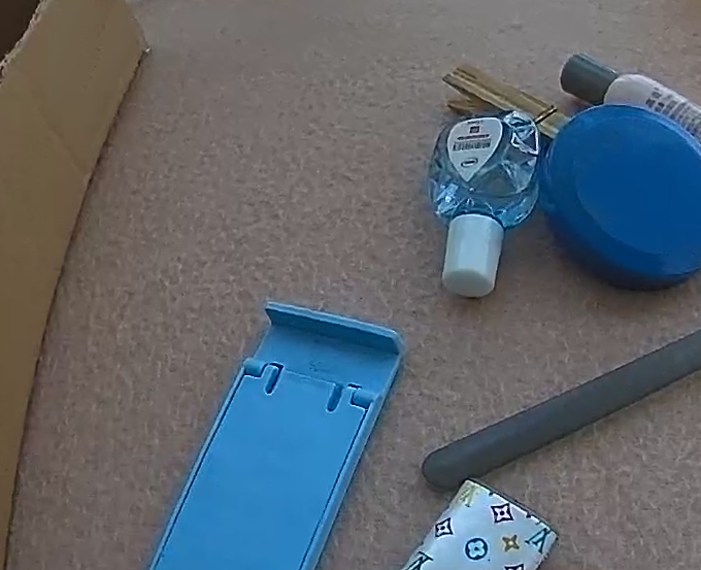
dist point [27, 256] to point [666, 169] (millimeters): 175
point [359, 171] z distance from camera (millimeters): 191
measured depth of point [340, 483] (millimeters): 131
nearer of point [480, 30] and point [285, 211]: point [285, 211]
